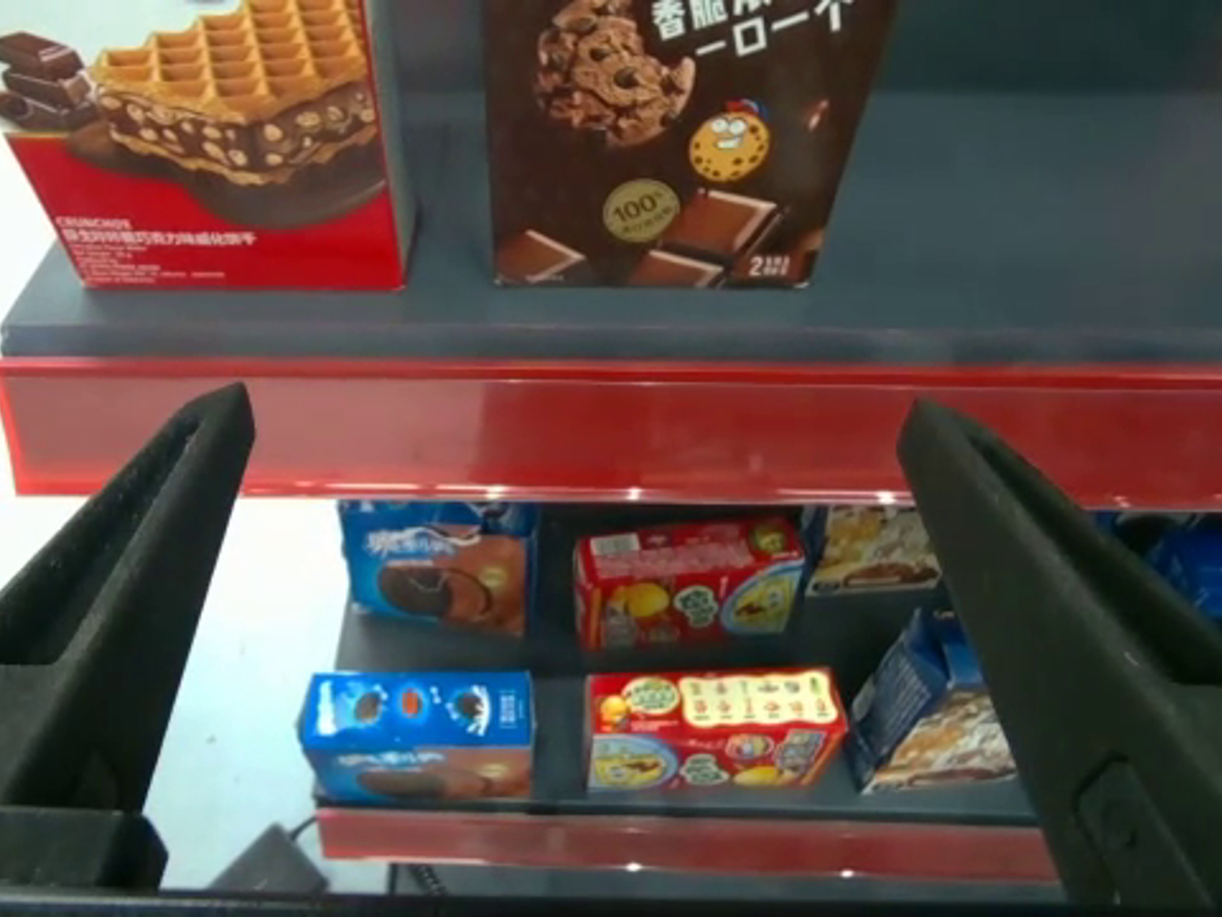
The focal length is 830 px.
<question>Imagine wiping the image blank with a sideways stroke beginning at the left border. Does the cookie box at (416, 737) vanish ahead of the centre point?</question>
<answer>Yes.</answer>
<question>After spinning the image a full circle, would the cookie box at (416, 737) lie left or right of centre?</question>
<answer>Left.</answer>
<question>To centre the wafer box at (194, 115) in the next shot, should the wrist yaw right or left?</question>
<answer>Left.</answer>
